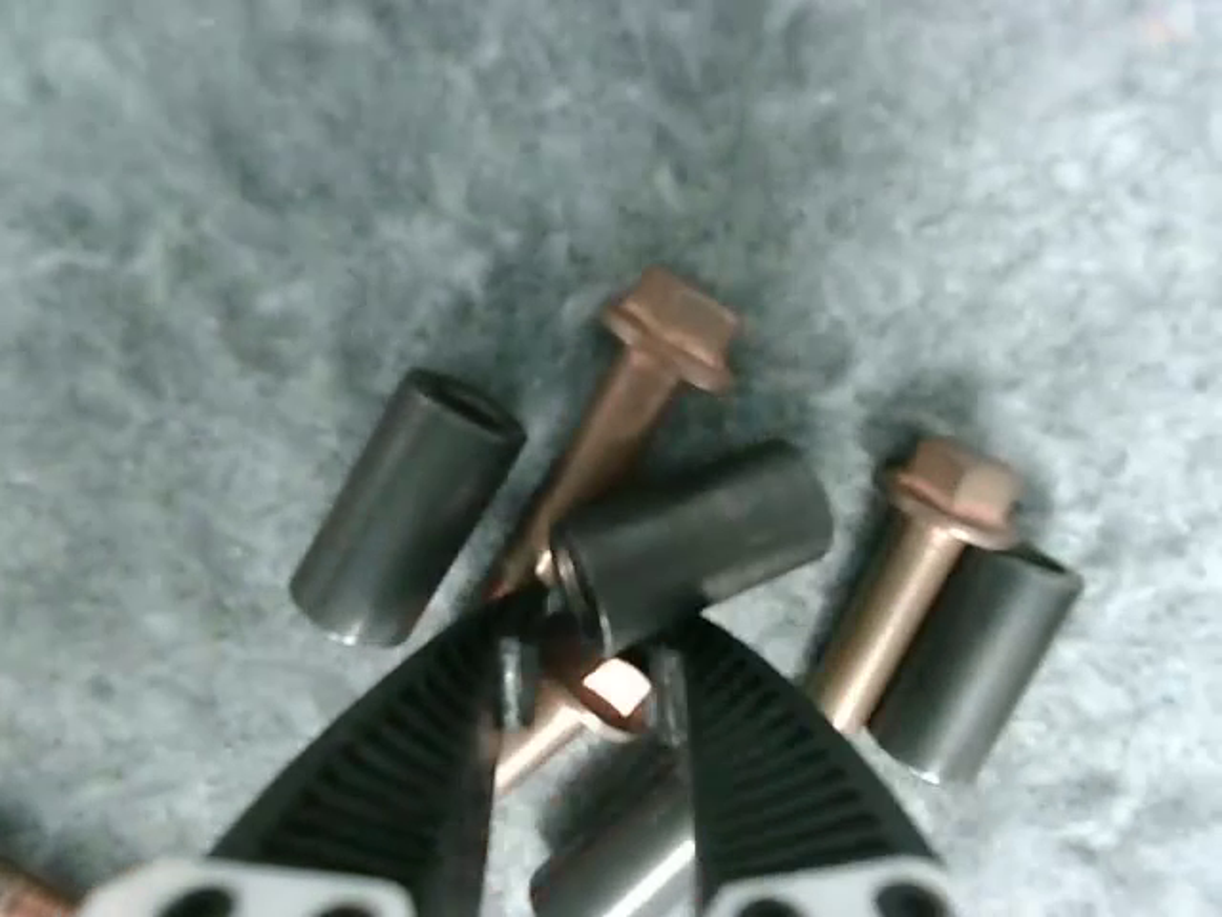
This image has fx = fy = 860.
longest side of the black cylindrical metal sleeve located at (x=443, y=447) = 4.0 cm
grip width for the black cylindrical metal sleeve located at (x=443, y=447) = 1.8 cm
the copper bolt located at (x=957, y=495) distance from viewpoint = 12.4 cm
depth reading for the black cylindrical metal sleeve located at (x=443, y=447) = 11.6 cm
